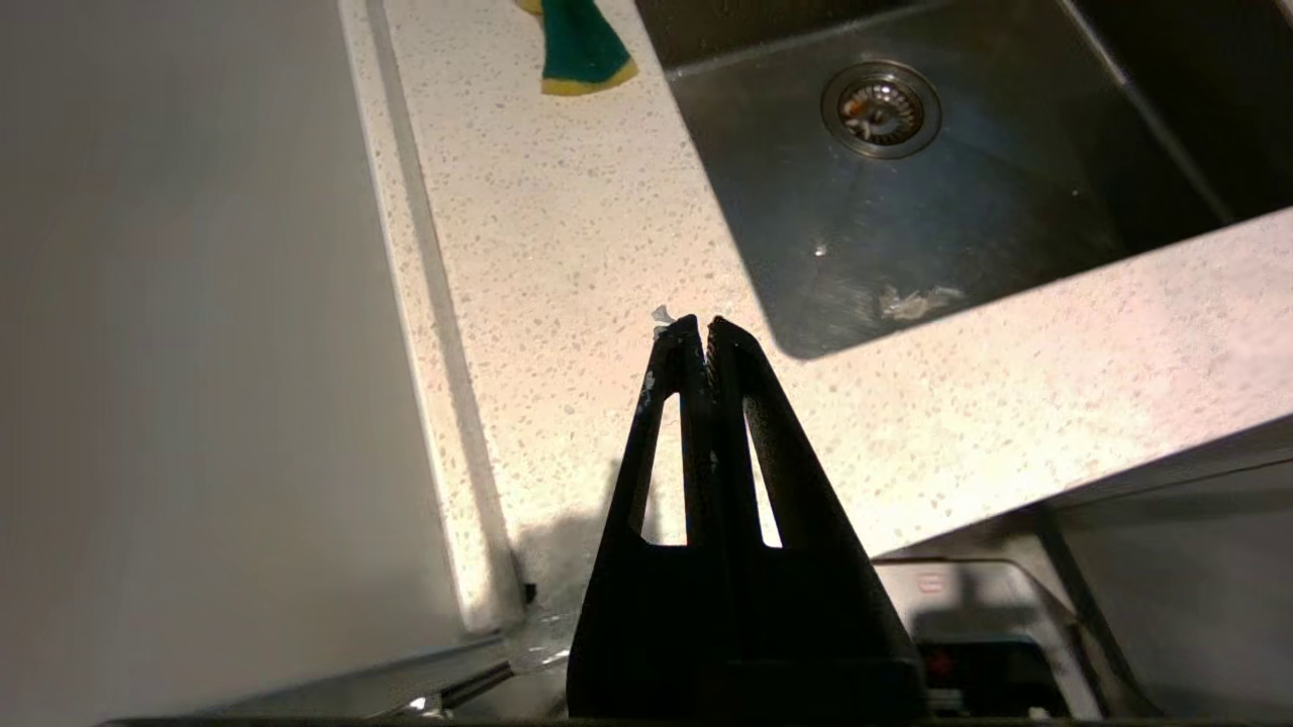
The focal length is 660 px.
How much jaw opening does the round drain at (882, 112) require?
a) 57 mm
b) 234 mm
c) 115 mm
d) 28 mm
c
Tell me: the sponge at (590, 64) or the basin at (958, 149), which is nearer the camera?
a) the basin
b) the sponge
b
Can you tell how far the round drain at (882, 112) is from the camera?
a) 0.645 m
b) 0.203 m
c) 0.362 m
a
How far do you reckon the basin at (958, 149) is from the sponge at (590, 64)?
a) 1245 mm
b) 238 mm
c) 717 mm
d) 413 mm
d
